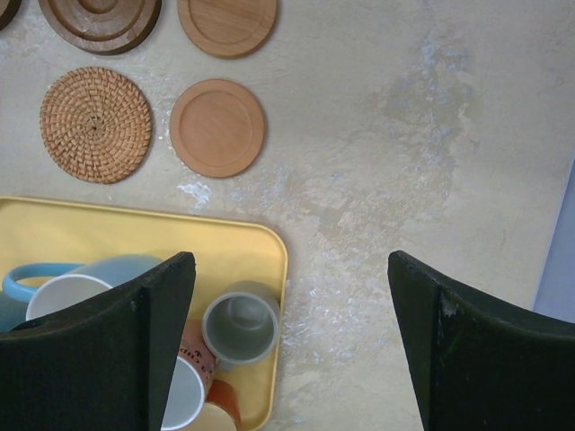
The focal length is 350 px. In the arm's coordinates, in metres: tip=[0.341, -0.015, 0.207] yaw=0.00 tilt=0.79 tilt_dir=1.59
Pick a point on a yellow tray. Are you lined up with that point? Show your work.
Yellow tray: pixel (40, 231)
Spot straight below the gripper: (298, 215)
Error right in the image ≈ -0.258 m
Error up in the image ≈ -0.014 m
Image right, in the arm's axes = (cos(yaw), sin(yaw)) = (cos(0.00), sin(0.00)) = (1.000, 0.000)
Image up, in the arm's axes = (-sin(yaw), cos(yaw)) = (0.000, 1.000)
Move = error right × image right + error up × image up = -0.258 × (1.000, 0.000) + (-0.014) × (0.000, 1.000) = (-0.258, -0.014) m
New position = tip + move = (0.341, -0.015) + (-0.258, -0.014) = (0.083, -0.029) m
Distance to move = √((-0.258)² + (-0.014)²) = 0.258 m
Lined up (within 0.02 m)? 0.258 ≥ 0.02, so no
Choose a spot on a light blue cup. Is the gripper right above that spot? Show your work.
Light blue cup: pixel (76, 282)
Spot straight below the gripper: (298, 215)
Error right in the image ≈ -0.162 m
Error up in the image ≈ -0.040 m
Image right, in the arm's axes = (cos(yaw), sin(yaw)) = (cos(0.00), sin(0.00)) = (1.000, 0.000)
Image up, in the arm's axes = (-sin(yaw), cos(yaw)) = (0.000, 1.000)
Move = error right × image right + error up × image up = -0.162 × (1.000, 0.000) + (-0.040) × (0.000, 1.000) = (-0.162, -0.040) m
New position = tip + move = (0.341, -0.015) + (-0.162, -0.040) = (0.179, -0.055) m
Distance to move = √((-0.162)² + (-0.040)²) = 0.167 m
Lined up (within 0.02 m)? 0.167 ≥ 0.02, so no
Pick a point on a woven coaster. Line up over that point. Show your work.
Woven coaster: pixel (94, 112)
Spot straight below the gripper: (298, 215)
Error right in the image ≈ -0.192 m
Error up in the image ≈ 0.099 m
Image right, in the arm's axes = (cos(yaw), sin(yaw)) = (cos(0.00), sin(0.00)) = (1.000, 0.000)
Image up, in the arm's axes = (-sin(yaw), cos(yaw)) = (0.000, 1.000)
Move = error right × image right + error up × image up = -0.192 × (1.000, 0.000) + 0.099 × (0.000, 1.000) = (-0.192, 0.099) m
New position = tip + move = (0.341, -0.015) + (-0.192, 0.099) = (0.149, 0.084) m
Distance to move = √((-0.192)² + 0.099²) = 0.216 m
Lined up before moving (within 0.02 m)? 0.216 ≥ 0.02, so no
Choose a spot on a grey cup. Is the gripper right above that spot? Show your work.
Grey cup: pixel (240, 323)
Spot straight below the gripper: (298, 215)
Error right in the image ≈ -0.058 m
Error up in the image ≈ -0.107 m
Image right, in the arm's axes = (cos(yaw), sin(yaw)) = (cos(0.00), sin(0.00)) = (1.000, 0.000)
Image up, in the arm's axes = (-sin(yaw), cos(yaw)) = (0.000, 1.000)
Move = error right × image right + error up × image up = -0.058 × (1.000, 0.000) + (-0.107) × (0.000, 1.000) = (-0.058, -0.107) m
New position = tip + move = (0.341, -0.015) + (-0.058, -0.107) = (0.283, -0.122) m
Distance to move = √((-0.058)² + (-0.107)²) = 0.122 m
Lined up (within 0.02 m)? 0.122 ≥ 0.02, so no
